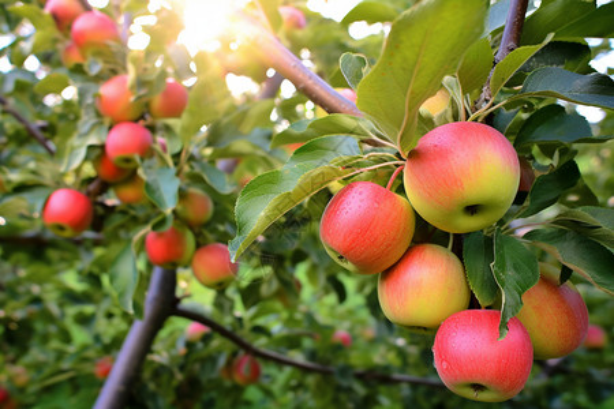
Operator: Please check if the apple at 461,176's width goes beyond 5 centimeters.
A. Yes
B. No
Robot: A
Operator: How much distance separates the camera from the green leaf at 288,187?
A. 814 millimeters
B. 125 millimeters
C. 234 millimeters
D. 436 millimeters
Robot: D
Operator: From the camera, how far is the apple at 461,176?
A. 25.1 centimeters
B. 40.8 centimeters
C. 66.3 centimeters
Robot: B
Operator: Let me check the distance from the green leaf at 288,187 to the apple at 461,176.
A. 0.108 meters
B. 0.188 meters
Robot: A
